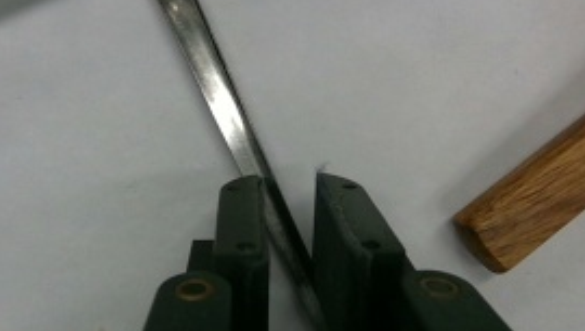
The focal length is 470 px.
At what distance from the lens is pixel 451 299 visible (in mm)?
68

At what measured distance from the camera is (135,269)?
0.106 meters

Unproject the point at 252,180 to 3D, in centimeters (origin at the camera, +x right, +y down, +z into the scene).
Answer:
(-0.9, 0.4, 10.8)

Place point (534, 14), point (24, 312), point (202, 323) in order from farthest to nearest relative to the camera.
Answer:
point (534, 14), point (24, 312), point (202, 323)

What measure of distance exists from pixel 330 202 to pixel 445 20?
0.209 ft

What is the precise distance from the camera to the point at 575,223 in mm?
118

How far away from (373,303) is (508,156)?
6.5 centimetres

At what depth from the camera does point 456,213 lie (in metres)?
0.116

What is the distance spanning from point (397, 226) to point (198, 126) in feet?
0.175

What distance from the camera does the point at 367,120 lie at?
11.7 cm

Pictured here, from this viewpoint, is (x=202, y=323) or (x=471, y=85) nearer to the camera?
(x=202, y=323)

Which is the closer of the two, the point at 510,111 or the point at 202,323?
the point at 202,323

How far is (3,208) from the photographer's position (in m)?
0.105

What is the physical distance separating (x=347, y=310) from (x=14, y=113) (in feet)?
0.297

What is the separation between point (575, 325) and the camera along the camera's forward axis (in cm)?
11.5

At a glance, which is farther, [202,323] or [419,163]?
[419,163]

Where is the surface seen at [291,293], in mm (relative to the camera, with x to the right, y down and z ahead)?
(0, 29, 107)

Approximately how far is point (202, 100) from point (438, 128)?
0.058 meters

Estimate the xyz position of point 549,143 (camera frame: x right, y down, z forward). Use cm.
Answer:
(5.8, -0.5, 11.2)

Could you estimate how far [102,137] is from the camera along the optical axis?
0.361ft

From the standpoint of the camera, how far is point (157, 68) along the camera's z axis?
0.373 ft

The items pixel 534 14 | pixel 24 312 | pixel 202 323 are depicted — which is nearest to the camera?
pixel 202 323

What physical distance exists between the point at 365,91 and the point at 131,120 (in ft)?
0.188
